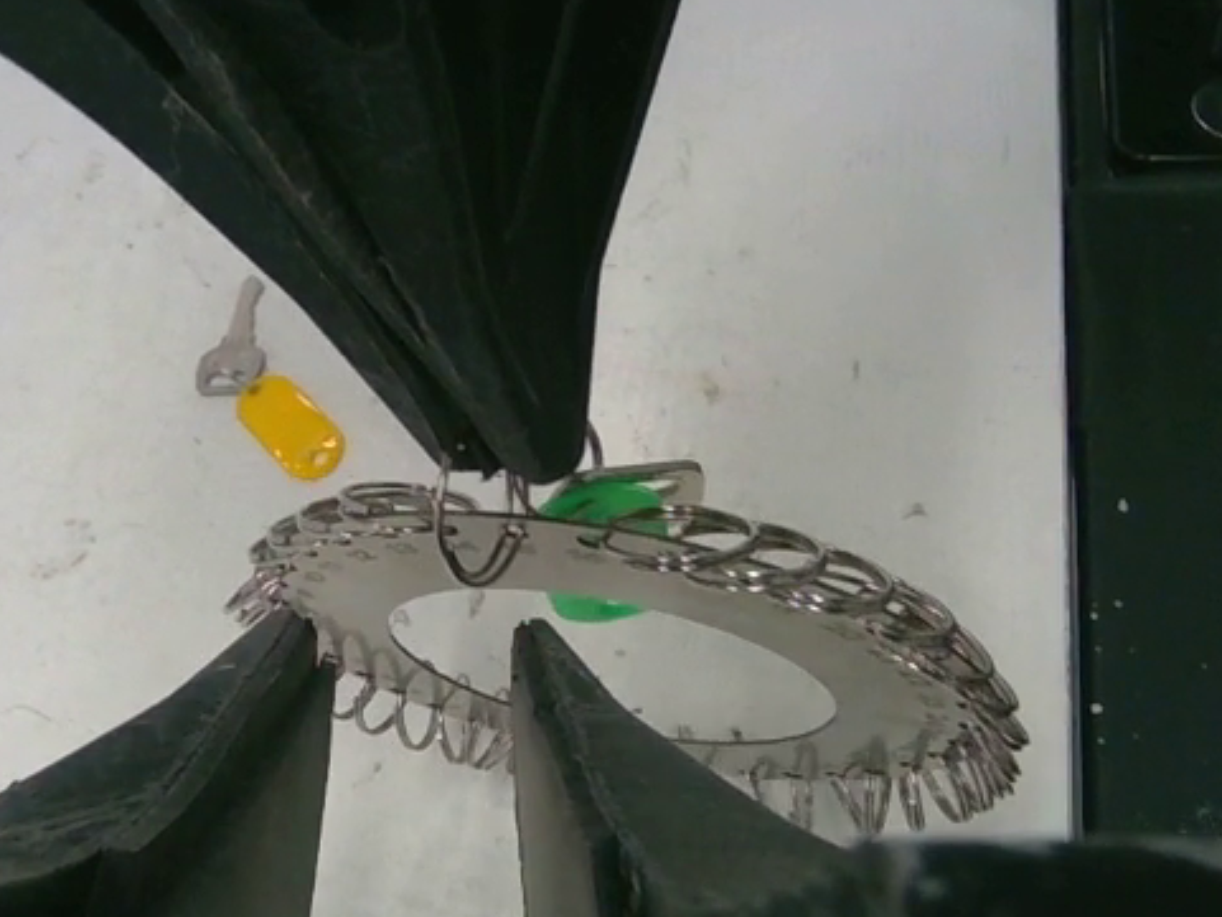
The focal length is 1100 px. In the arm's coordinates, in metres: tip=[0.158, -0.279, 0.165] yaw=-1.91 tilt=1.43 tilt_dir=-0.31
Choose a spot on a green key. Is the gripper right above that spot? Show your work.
Green key: pixel (593, 499)
Spot straight below the gripper: (578, 883)
Gap right in the picture ≈ 0.026 m
Gap up in the picture ≈ 0.018 m
Picture right, in the arm's axes = (cos(yaw), sin(yaw)) = (cos(-1.91), sin(-1.91)) = (-0.333, -0.943)
Picture up, in the arm's axes = (-sin(yaw), cos(yaw)) = (0.943, -0.333)
Move = gap right × picture right + gap up × picture up = 0.026 × (-0.333, -0.943) + 0.018 × (0.943, -0.333) = (0.008, -0.031) m
Target = tip + move = (0.158, -0.279) + (0.008, -0.031) = (0.166, -0.310) m
Distance to move = √(0.008² + (-0.031)²) = 0.032 m
Lined up (within 0.02 m)? 0.032 ≥ 0.02, so no
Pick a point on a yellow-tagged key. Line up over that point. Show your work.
Yellow-tagged key: pixel (293, 433)
Spot straight below the gripper: (578, 883)
Gap right in the picture ≈ -0.087 m
Gap up in the picture ≈ 0.150 m
Picture right, in the arm's axes = (cos(yaw), sin(yaw)) = (cos(-1.91), sin(-1.91)) = (-0.333, -0.943)
Picture up, in the arm's axes = (-sin(yaw), cos(yaw)) = (0.943, -0.333)
Move = gap right × picture right + gap up × picture up = -0.087 × (-0.333, -0.943) + 0.150 × (0.943, -0.333) = (0.170, 0.032) m
Target = tip + move = (0.158, -0.279) + (0.170, 0.032) = (0.328, -0.247) m
Distance to move = √(0.170² + 0.032²) = 0.173 m
Lined up before the move (within 0.02 m)? 0.173 ≥ 0.02, so no
